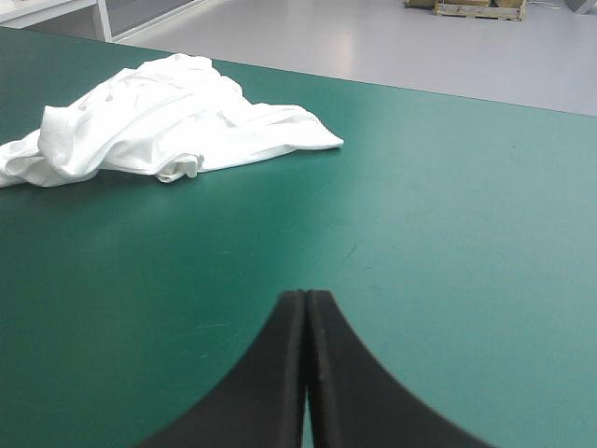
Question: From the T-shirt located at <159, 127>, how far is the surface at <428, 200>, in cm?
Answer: 29.7 centimeters

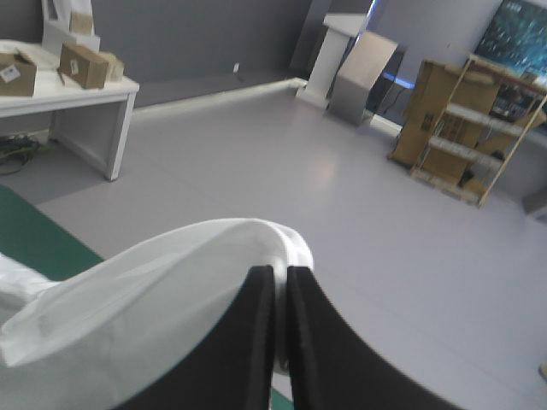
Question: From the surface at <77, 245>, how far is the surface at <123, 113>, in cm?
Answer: 146.8 centimeters

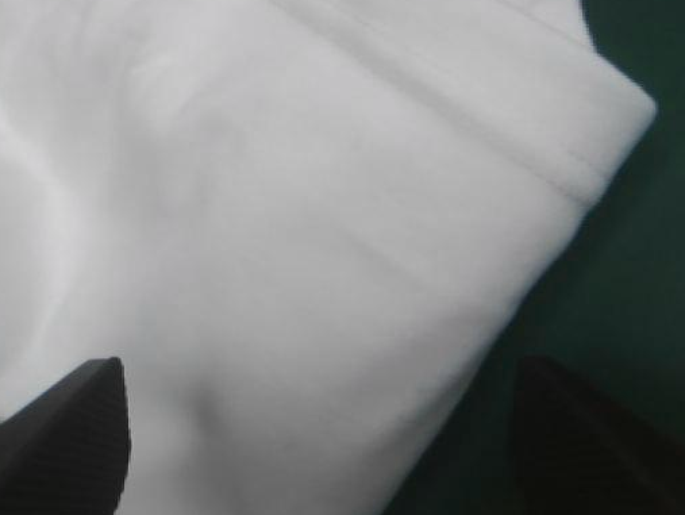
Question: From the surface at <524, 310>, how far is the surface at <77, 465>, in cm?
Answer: 9.4 centimeters

